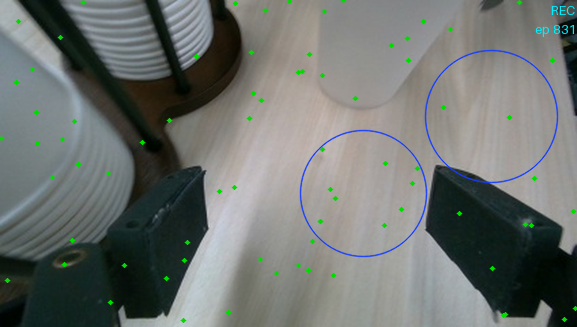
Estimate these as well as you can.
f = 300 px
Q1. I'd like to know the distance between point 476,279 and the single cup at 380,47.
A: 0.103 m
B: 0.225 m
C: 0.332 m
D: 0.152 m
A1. A: 0.103 m

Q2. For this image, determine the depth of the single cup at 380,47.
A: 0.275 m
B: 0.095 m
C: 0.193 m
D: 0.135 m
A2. D: 0.135 m

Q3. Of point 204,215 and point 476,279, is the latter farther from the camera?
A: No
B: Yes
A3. A: No

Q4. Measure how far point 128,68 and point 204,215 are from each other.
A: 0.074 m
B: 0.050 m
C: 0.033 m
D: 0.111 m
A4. D: 0.111 m

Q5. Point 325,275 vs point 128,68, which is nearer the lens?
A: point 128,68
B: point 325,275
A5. B: point 325,275

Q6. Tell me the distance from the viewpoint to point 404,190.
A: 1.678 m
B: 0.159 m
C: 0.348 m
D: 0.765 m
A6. B: 0.159 m

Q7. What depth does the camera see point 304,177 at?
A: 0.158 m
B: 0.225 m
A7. A: 0.158 m

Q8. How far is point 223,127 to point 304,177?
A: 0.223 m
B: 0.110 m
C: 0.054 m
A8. C: 0.054 m

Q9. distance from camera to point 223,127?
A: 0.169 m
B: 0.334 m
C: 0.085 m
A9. A: 0.169 m

